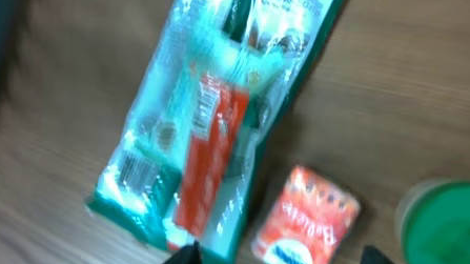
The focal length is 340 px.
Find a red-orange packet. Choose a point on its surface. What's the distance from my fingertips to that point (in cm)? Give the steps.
Where the fingertips would meet: at (278, 261), depth ≈ 9.5 cm
Red-orange packet: at (311, 217), depth ≈ 23.6 cm
Forward = object depth - fingertip depth = 23.6 - 9.5 = 14.1 cm
Right of the fingertips ≈ 2.3 cm
Down from the fingertips ≈ 2.1 cm
Total distance = sqrt(forward^2 + right^2 + down^2) = sqrt(14.1^2 + 2.3^2 + 2.1^2) = 14.4 cm
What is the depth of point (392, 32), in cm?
26.0
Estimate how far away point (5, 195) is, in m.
0.35
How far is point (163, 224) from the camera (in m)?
0.28
